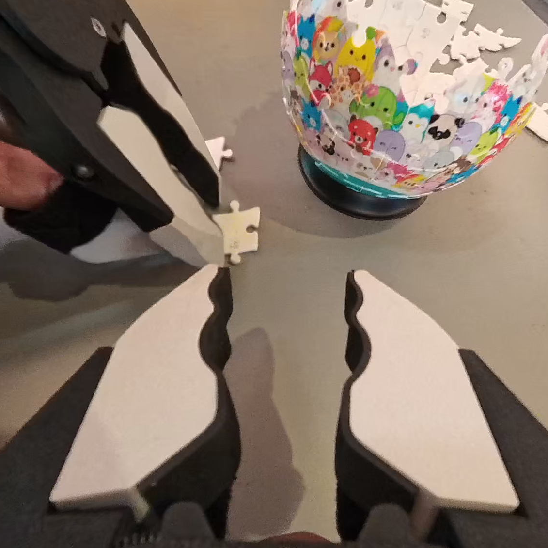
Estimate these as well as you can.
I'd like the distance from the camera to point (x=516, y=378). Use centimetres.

about 20.3 cm

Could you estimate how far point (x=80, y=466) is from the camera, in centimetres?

about 6.4 cm

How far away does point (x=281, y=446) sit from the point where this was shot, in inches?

about 6.9 in

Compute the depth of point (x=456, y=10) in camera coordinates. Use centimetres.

about 36.4 cm

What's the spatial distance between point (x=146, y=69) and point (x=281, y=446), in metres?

about 0.175 m

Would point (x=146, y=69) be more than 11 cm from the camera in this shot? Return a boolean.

true

